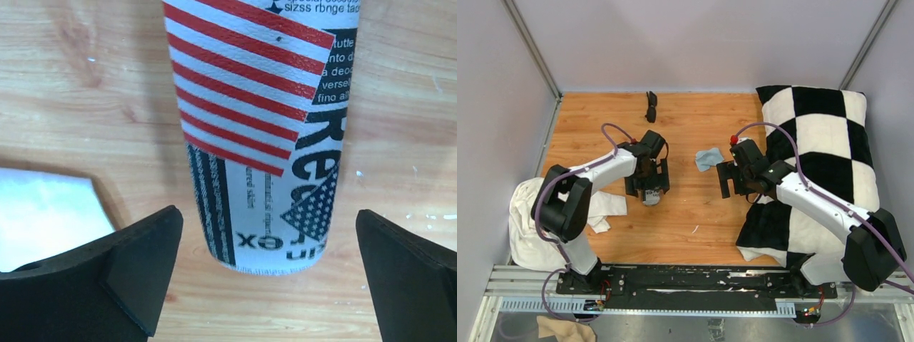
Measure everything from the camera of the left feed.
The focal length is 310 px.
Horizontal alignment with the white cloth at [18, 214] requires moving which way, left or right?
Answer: Left.
